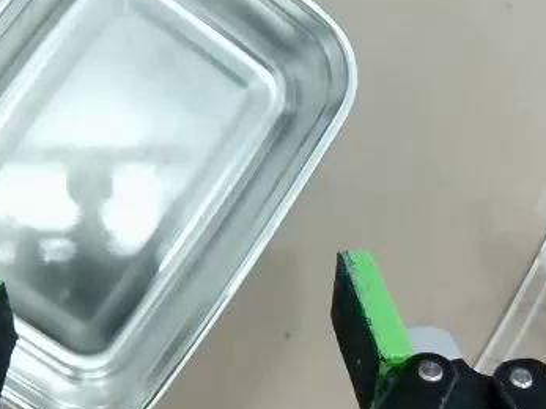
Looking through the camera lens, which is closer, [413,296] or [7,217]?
[7,217]

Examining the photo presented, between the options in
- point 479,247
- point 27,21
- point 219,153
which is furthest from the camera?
point 479,247

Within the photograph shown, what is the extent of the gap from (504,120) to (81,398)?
0.866 ft

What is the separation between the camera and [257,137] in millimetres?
262

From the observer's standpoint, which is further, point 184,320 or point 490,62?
point 490,62

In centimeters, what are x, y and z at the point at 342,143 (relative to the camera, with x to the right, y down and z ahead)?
(3.4, -2.9, 27.5)

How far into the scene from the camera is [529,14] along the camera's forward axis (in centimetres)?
31.7

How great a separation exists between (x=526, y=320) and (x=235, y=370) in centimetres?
17.6

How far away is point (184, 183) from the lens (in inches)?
9.88

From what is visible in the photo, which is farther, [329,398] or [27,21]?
[329,398]

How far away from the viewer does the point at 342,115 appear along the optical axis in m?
0.215

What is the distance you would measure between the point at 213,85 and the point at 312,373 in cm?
14.5

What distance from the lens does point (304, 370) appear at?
27.1 cm

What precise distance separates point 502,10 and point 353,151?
13.6 centimetres

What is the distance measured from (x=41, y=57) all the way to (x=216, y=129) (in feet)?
0.278

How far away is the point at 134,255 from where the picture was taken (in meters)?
0.245

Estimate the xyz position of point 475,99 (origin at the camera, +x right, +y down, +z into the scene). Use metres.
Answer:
(0.114, -0.055, 0.301)

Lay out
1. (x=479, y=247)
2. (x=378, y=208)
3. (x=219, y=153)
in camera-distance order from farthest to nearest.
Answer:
(x=479, y=247) > (x=378, y=208) > (x=219, y=153)

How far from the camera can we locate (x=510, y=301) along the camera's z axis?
311 mm

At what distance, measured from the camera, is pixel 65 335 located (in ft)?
0.773

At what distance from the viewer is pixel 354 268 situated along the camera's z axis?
0.132 meters

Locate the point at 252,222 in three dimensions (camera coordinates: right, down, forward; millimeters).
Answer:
(-8, 8, 239)

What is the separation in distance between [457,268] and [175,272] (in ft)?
0.492
